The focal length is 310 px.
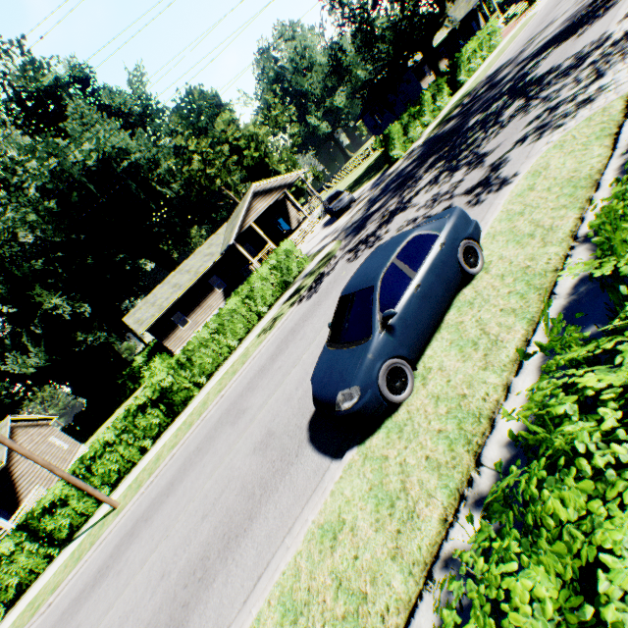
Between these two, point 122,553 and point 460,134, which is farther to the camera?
point 460,134

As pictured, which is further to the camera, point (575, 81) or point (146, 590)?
point (575, 81)

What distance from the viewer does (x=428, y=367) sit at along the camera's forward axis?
17.5 feet

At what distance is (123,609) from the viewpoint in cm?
683

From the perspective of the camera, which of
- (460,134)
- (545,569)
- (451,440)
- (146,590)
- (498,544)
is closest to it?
(545,569)

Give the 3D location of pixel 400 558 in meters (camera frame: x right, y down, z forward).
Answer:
(0.96, 2.71, 3.47)

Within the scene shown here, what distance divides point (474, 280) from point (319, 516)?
503cm

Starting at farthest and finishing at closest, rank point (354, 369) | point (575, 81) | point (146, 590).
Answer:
1. point (575, 81)
2. point (146, 590)
3. point (354, 369)

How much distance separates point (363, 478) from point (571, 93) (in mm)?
12540

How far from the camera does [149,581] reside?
6.89m

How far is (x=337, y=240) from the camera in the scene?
1834 centimetres

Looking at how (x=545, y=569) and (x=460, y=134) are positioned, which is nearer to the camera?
(x=545, y=569)

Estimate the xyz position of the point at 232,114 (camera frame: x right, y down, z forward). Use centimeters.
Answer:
(-1325, -3229, 5078)

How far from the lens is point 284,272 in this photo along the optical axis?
1877 cm

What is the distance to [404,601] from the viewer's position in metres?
3.16

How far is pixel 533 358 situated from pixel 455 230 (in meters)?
3.00

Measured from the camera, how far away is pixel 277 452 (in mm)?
6957

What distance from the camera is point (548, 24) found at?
811 inches

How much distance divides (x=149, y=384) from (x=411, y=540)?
15096mm

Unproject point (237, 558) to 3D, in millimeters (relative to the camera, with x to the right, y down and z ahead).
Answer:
(-1322, 4255, 5457)

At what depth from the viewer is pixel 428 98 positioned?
25.6 meters

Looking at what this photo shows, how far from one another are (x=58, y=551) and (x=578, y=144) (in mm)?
23035

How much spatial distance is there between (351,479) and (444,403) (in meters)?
1.80
